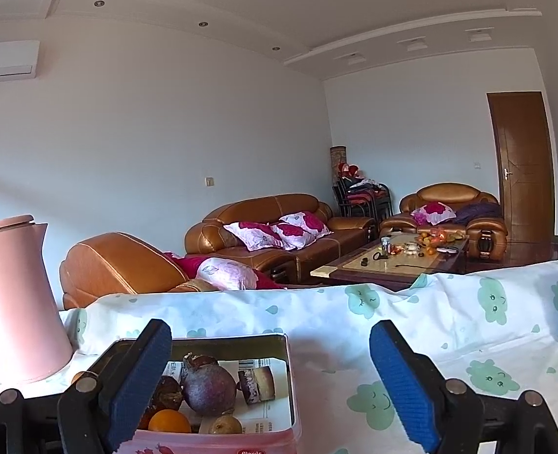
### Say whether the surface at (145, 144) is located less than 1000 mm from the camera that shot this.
No.

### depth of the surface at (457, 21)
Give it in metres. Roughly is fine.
2.50 m.

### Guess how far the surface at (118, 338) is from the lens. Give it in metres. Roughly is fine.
0.35 m.

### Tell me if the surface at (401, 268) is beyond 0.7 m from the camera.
Yes.

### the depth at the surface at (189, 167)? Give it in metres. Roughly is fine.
2.83 m.

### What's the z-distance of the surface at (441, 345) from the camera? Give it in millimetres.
290 mm.

